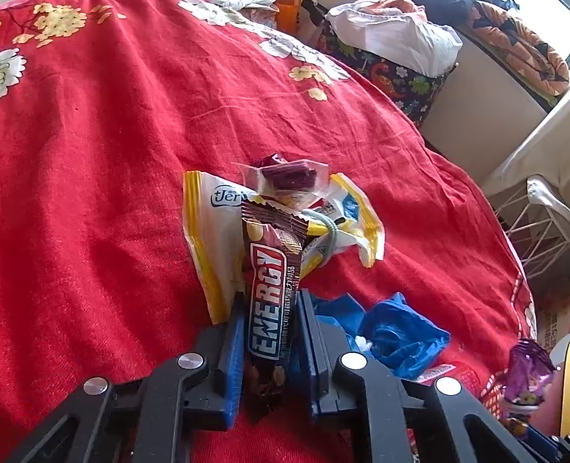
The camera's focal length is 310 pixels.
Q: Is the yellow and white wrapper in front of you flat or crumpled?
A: It is crumpled.
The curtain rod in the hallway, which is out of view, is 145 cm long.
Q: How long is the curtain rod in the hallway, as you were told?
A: 145 cm
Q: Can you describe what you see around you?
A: I see a red fabric with a floral pattern, with a small pile of crumpled wrappers on it, including brown, yellow and white, and blue ones. My dark gripper fingers reach in from the bottom of the view. In the background there are some patterned fabrics and white items beyond the edge of the red cloth.
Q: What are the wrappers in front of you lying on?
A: The wrappers are lying on a red floral cloth.
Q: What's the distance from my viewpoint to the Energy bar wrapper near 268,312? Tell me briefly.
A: Roughly 104 mm.
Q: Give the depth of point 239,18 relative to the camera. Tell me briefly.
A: About 377 mm.
